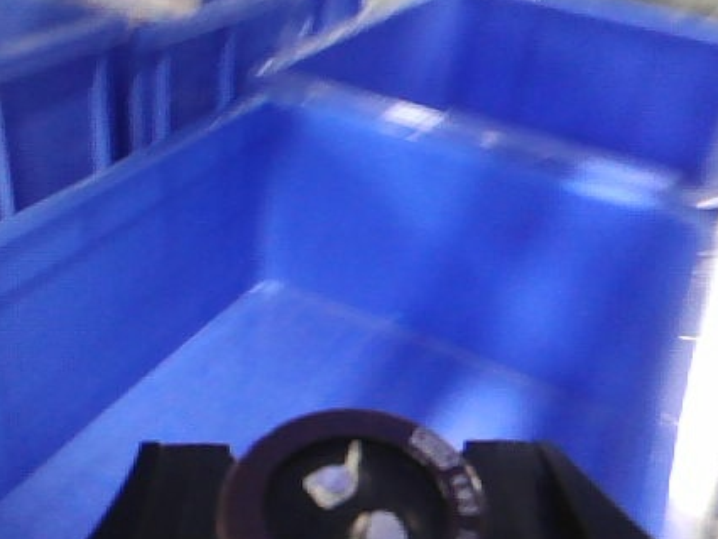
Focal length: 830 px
Operator: Depth check: which is nearer the camera, the cylindrical capacitor at (348, 533) or the bin at (313, 338)?
Robot: cylindrical capacitor
Operator: How far away from the viewer does point (132, 190) sit in centimeters? Digits only.
Robot: 45.9
Operator: Guess how far point (460, 257) is from the lens. [centimeters] Digits only.
Robot: 56.0
Operator: Depth estimate for point (274, 288), please. [centimeters] Digits only.
Robot: 62.1
Operator: Straight-line distance, the bin at (313, 338) to the cylindrical capacitor at (348, 533) in centimeters? Digits only.
Robot: 50.8
